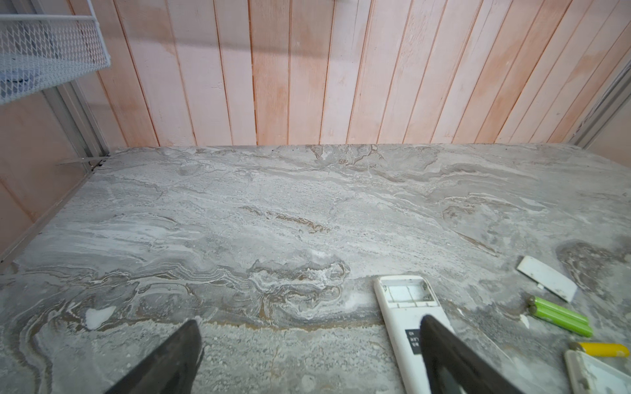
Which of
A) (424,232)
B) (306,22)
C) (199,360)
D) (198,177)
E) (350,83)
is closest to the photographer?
(199,360)

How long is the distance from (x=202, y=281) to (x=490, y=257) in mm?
333

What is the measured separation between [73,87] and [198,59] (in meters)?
0.197

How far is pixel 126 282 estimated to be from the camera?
20.9 cm

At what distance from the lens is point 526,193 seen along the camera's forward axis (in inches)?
15.54

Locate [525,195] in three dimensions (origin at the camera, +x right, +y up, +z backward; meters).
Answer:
(0.383, 0.013, -0.389)

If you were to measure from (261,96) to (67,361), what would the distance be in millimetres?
408

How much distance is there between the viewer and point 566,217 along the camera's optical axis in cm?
35.0

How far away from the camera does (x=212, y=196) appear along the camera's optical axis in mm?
315

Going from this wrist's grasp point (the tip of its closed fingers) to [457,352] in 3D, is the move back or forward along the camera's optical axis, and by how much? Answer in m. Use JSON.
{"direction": "back", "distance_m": 0.023}

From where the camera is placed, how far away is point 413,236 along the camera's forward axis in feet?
0.941

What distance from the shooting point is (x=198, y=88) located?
0.396 m

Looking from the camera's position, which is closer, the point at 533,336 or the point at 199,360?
the point at 199,360

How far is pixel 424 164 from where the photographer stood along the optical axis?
17.38 inches

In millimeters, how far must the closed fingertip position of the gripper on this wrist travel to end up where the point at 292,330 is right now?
109

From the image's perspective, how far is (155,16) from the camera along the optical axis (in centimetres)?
33.5

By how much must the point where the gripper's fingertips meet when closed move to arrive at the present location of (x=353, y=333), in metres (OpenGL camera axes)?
(0.040, -0.055, -0.098)

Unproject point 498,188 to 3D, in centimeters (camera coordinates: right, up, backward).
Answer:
(34.2, 2.5, -39.7)

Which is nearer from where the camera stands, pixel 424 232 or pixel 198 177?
pixel 424 232

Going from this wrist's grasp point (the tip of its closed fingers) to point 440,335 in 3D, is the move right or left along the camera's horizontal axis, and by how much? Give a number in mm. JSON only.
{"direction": "right", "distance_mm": 48}

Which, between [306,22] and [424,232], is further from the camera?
[306,22]

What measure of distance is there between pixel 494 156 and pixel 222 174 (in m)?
0.583

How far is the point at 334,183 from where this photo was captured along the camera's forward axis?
1.193 ft

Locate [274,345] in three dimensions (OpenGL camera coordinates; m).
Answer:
(-0.028, -0.108, -0.180)

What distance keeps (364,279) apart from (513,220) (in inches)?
10.75

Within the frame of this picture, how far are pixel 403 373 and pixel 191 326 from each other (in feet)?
0.518

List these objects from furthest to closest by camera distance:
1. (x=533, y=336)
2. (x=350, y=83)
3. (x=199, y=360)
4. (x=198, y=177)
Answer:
(x=350, y=83) > (x=198, y=177) > (x=533, y=336) > (x=199, y=360)
